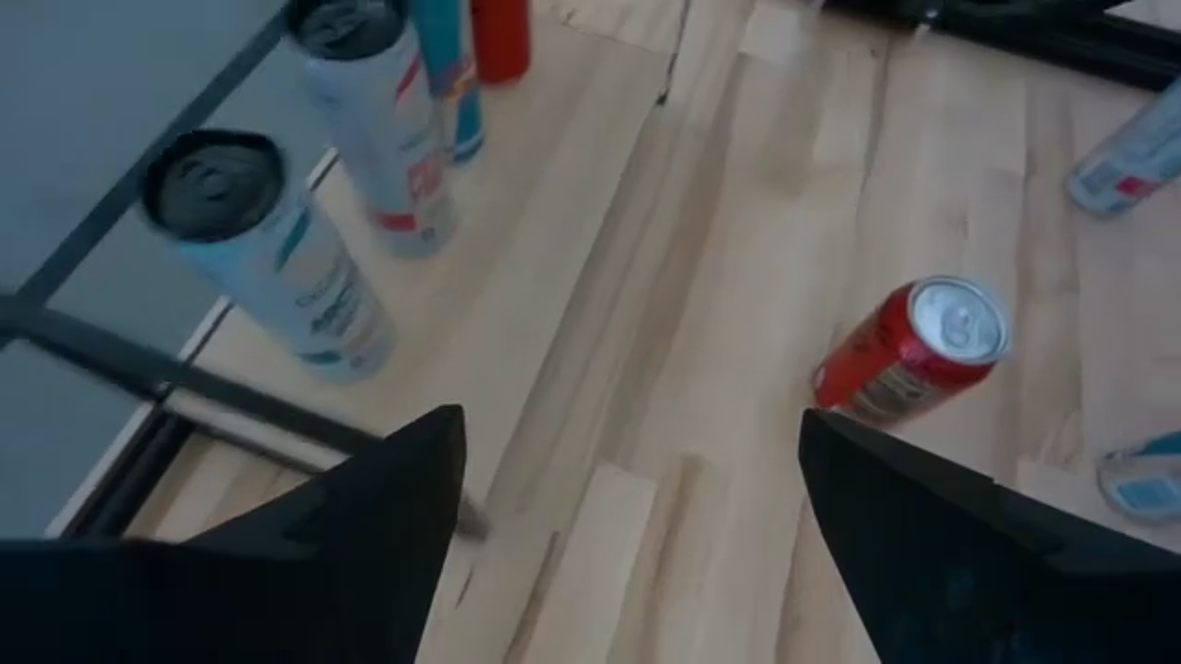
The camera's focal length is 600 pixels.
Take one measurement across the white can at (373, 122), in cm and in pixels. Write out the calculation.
Real size ≈ 5.4 cm
Opposite edges: (332, 138), (432, 101)
Size in the image = sqrt((432 - 332)^2 + (138 - 101)^2) = 107 px
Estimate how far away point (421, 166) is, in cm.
32.8
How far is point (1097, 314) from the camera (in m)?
0.468
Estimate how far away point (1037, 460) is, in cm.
41.2
